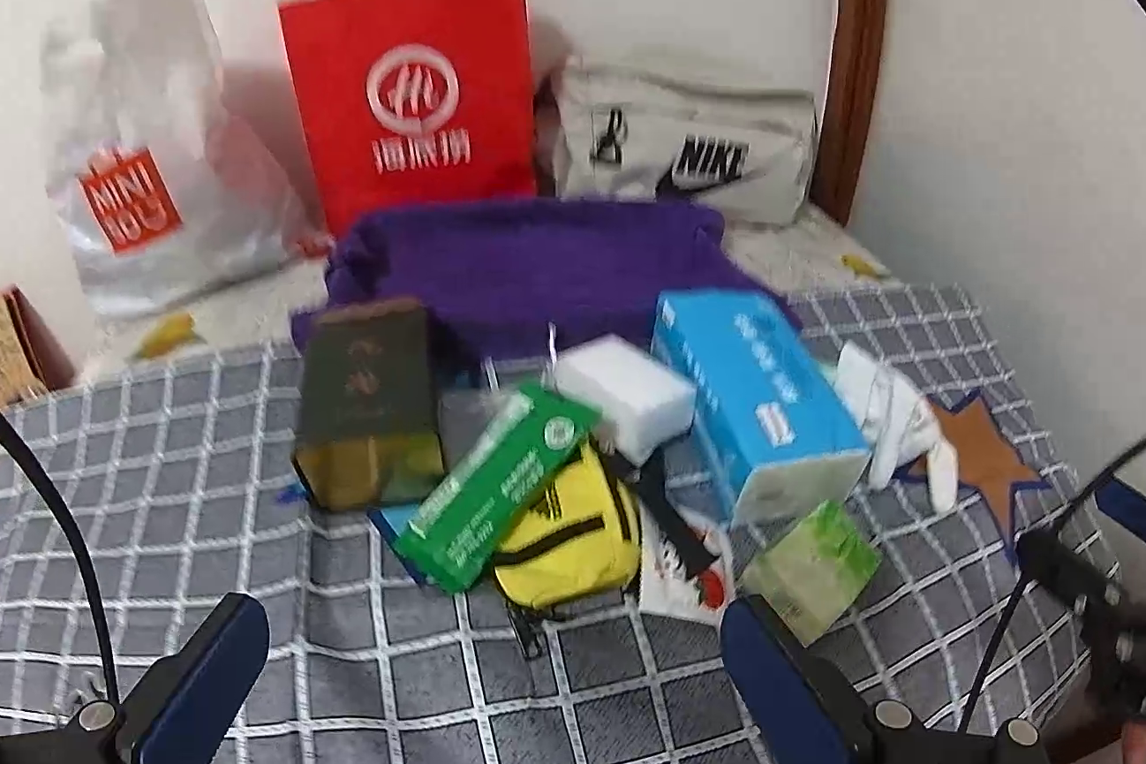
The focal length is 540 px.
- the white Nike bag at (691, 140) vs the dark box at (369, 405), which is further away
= white Nike bag
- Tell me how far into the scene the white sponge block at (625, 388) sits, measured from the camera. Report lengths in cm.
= 31.5
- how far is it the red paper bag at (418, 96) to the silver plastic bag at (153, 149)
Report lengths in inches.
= 9.8
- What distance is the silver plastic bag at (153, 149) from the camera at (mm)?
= 343
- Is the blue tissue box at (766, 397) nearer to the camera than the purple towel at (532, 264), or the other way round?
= blue tissue box
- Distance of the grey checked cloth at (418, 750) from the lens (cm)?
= 21.6
